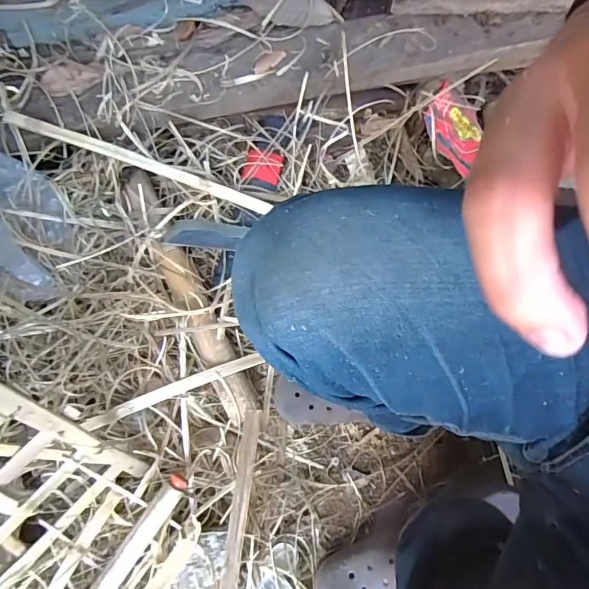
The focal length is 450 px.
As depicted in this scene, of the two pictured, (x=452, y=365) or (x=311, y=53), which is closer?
(x=452, y=365)

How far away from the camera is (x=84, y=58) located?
72.1 cm

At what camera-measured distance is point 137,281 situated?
643 millimetres

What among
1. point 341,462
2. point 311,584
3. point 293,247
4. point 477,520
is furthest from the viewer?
point 341,462

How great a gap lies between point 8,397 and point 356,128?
65.5 cm

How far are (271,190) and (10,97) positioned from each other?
1.378 feet

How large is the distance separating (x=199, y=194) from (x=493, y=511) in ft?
1.90

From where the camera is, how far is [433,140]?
28.35 inches

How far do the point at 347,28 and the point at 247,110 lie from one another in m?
0.22

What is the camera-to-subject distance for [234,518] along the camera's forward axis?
0.48m

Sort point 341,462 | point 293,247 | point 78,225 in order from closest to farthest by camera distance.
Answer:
point 293,247
point 341,462
point 78,225

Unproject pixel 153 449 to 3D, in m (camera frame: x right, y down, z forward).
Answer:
(-0.180, 0.198, 0.570)

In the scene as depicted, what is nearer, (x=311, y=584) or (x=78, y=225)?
(x=311, y=584)

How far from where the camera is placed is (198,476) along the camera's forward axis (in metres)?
0.57

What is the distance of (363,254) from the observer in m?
0.24

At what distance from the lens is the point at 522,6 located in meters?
0.74

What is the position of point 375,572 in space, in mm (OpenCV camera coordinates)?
(96, 326, 524)

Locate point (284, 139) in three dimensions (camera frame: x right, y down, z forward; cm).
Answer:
(-1.7, -25.7, 74.1)

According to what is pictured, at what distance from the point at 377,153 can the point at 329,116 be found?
0.11m

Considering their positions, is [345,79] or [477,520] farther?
[345,79]

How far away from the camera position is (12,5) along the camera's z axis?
72.0 cm

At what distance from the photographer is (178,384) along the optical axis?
57.2 cm

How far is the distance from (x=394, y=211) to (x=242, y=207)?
1.598 feet
